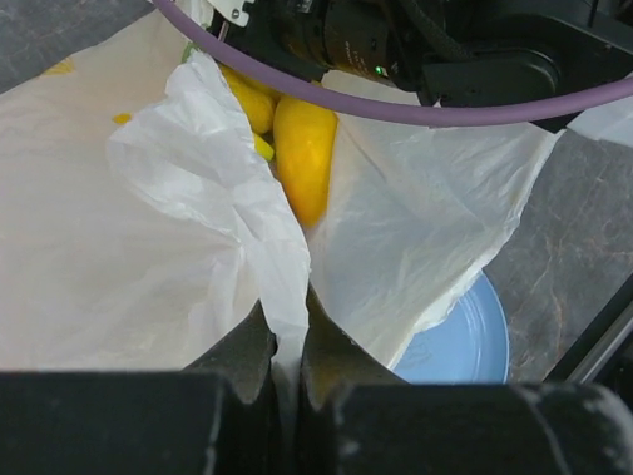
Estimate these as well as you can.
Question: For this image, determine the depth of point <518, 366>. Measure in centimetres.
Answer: 54.4

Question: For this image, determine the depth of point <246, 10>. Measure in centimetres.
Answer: 27.0

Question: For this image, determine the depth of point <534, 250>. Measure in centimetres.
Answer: 58.0

